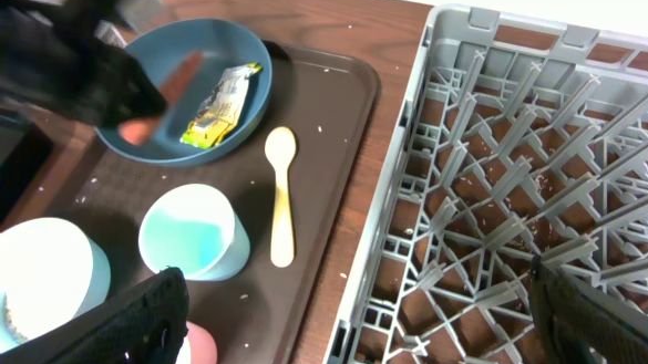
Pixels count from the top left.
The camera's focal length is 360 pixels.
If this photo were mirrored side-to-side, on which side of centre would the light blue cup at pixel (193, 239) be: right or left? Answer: Right
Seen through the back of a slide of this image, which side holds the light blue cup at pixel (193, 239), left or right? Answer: Right
